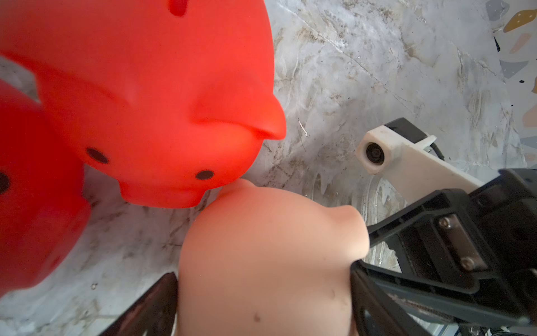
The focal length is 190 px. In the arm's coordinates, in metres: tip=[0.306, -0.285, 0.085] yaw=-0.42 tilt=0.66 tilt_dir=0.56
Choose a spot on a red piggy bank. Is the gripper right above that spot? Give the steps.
Red piggy bank: pixel (155, 75)
Spot straight below the gripper: (265, 281)
Gap right in the image ≈ -0.048 m
Gap up in the image ≈ 0.077 m
Image right, in the arm's axes = (cos(yaw), sin(yaw)) = (cos(-0.42), sin(-0.42)) = (0.913, -0.408)
Image up, in the arm's axes = (-sin(yaw), cos(yaw)) = (0.408, 0.913)
Move = gap right * image right + gap up * image up = -0.048 * (0.913, -0.408) + 0.077 * (0.408, 0.913) = (-0.012, 0.090) m
Goal = tip + move = (0.306, -0.285) + (-0.012, 0.090) = (0.294, -0.195) m
Distance to move = sqrt((-0.012)^2 + 0.090^2) = 0.091 m
Lined up (within 0.02 m)? 0.091 >= 0.02, so no
